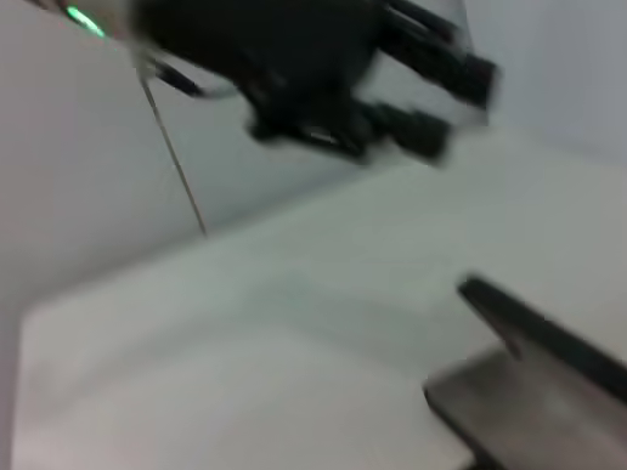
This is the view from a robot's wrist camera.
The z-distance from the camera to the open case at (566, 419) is 16.6 inches.
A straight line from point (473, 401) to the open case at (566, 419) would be 2.3 inches long.
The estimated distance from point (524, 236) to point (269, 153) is 14.3 inches.
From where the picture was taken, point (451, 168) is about 33.1 inches away.
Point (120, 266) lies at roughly 35.1 inches from the camera.
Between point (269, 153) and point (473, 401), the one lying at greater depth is point (269, 153).
